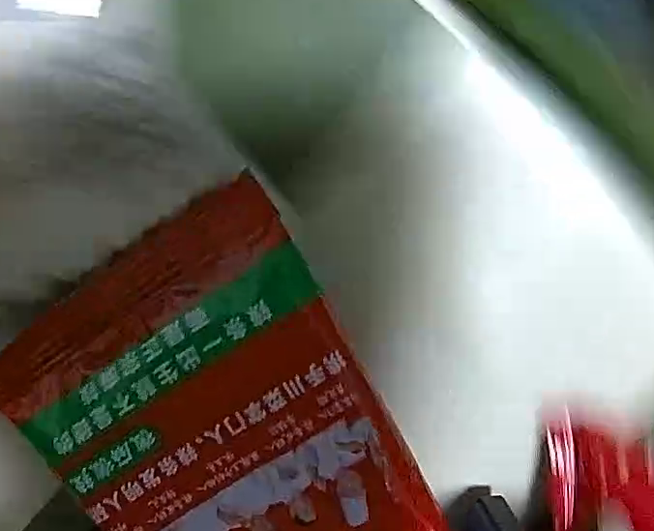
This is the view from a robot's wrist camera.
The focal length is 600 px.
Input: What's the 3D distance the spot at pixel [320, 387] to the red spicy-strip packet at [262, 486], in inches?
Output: 0.7 inches
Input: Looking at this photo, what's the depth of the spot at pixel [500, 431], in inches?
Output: 4.1 inches
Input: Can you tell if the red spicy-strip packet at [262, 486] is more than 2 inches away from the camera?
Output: Yep
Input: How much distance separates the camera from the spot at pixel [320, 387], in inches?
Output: 3.5 inches
